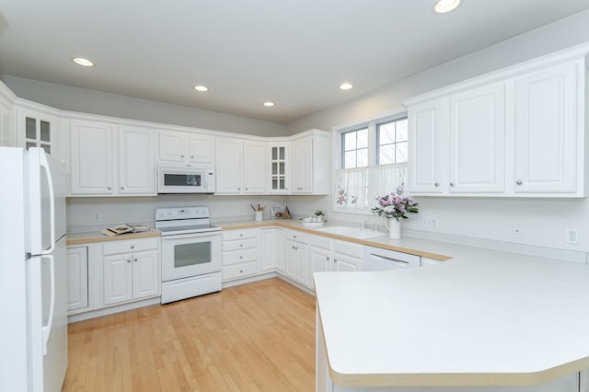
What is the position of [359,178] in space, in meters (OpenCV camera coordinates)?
(0.90, -0.25, 3.56)

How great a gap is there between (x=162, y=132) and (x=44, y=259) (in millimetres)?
2409

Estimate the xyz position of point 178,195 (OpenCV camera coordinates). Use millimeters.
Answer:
(-1742, -7, 3838)

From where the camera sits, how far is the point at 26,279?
129 cm

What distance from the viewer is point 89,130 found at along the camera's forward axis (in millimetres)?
3018

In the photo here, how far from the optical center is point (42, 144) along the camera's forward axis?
2.66 meters

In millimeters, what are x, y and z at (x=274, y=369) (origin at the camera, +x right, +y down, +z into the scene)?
(-158, 1382, 2043)

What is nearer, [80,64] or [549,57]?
[549,57]

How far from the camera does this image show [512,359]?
0.71 metres

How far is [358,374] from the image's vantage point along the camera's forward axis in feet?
2.15

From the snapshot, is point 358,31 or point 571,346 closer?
point 571,346

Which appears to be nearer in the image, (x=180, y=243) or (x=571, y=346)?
(x=571, y=346)

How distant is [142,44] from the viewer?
88.7 inches

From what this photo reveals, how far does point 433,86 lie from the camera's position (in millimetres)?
2686

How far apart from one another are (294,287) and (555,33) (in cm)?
374

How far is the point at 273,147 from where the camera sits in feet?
14.4

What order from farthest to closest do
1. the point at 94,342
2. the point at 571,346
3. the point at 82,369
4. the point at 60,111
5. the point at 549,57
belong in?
the point at 60,111
the point at 94,342
the point at 82,369
the point at 549,57
the point at 571,346

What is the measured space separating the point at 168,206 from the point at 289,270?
2.02 m

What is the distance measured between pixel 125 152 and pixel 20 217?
2201mm

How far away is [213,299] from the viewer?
3.37 m

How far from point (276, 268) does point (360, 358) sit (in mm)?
3536

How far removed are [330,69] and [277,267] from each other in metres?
2.93

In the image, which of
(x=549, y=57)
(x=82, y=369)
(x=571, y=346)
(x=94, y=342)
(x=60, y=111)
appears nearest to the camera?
(x=571, y=346)
